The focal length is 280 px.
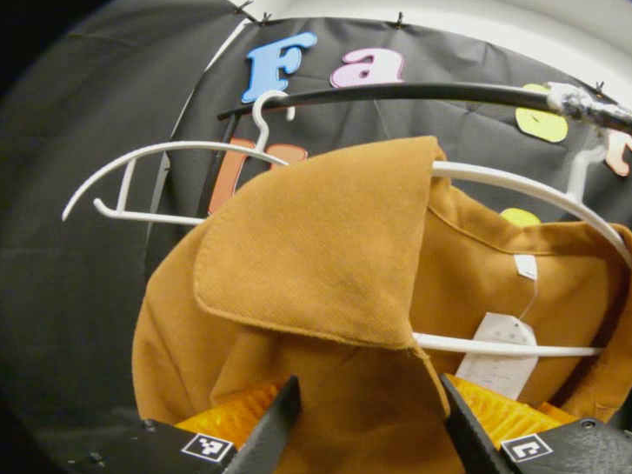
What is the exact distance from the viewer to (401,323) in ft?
0.23

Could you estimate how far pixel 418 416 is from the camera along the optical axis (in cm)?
9.8

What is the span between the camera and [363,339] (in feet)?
0.23

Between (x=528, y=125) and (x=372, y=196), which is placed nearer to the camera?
(x=372, y=196)

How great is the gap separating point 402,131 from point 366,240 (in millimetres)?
674

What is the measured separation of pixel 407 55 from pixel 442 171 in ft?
2.75

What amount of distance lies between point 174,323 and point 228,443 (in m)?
0.06

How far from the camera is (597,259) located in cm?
10.1

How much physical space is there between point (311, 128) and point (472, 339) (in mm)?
733

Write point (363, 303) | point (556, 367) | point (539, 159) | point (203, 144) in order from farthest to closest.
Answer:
point (539, 159) → point (203, 144) → point (556, 367) → point (363, 303)

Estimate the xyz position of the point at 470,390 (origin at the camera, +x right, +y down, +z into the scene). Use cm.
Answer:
(6.8, 8.0, 9.4)

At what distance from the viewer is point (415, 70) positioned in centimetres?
63.0

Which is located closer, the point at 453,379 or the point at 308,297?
the point at 308,297

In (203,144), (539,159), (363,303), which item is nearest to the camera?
(363,303)

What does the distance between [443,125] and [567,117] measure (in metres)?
0.59

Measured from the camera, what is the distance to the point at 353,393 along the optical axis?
0.11 meters

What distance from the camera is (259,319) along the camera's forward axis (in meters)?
0.07

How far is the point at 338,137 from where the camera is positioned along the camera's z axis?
699mm

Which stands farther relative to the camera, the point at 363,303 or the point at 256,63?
the point at 256,63

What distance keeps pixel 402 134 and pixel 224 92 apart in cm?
63.5

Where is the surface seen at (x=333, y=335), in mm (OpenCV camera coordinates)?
(4, 30, 70)

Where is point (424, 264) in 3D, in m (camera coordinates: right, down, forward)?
(0.049, 0.014, 0.118)

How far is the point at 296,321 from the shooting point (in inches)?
2.81
